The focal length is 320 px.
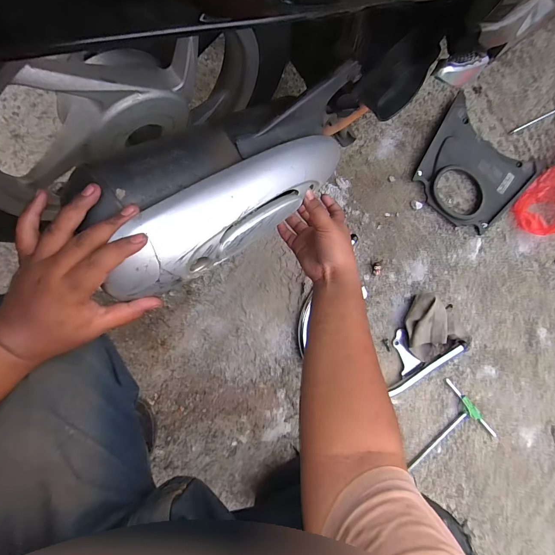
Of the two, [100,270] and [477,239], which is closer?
[100,270]

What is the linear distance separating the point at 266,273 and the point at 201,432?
37.9 cm

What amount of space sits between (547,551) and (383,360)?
61.9 cm

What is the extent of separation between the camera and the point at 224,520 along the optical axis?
1.164 ft

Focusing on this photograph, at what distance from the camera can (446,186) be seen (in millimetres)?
762

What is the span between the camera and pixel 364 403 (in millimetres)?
347

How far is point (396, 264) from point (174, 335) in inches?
20.92

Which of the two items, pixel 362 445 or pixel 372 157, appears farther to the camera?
pixel 372 157

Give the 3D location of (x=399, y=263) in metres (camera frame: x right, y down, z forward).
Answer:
(0.284, -0.033, 0.751)

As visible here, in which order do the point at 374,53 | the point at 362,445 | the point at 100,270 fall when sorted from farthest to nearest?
1. the point at 374,53
2. the point at 362,445
3. the point at 100,270

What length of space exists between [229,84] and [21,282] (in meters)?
0.40

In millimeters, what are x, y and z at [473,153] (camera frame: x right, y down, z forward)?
(467, -294, 764)

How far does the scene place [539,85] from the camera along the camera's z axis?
0.78 meters

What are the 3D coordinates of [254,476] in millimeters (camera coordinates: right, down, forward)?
(-51, 445, 716)

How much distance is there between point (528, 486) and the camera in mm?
764

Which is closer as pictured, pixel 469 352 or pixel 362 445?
pixel 362 445

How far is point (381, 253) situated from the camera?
74.8 cm

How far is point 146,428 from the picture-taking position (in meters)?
0.66

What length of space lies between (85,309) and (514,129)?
38.23 inches

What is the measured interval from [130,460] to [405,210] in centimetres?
70.6

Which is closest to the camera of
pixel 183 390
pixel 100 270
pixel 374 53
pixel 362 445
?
pixel 100 270

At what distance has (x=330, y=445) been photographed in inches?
12.92

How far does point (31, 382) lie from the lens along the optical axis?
311 mm
